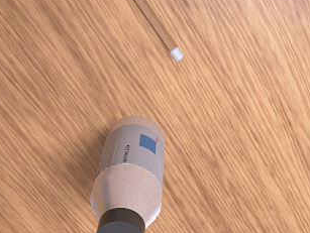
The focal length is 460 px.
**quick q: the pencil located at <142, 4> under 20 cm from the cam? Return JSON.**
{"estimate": false}

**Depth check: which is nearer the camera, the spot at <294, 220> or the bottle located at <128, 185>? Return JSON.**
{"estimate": "bottle located at <128, 185>"}

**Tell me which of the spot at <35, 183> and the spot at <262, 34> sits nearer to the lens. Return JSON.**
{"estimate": "spot at <262, 34>"}

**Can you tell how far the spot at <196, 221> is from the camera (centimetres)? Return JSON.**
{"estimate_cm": 42.3}

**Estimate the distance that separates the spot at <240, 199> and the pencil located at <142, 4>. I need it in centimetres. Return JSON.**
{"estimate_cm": 19.4}

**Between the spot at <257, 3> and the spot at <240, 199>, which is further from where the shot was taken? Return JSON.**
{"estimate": "spot at <240, 199>"}

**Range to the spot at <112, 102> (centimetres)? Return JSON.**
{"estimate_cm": 37.0}

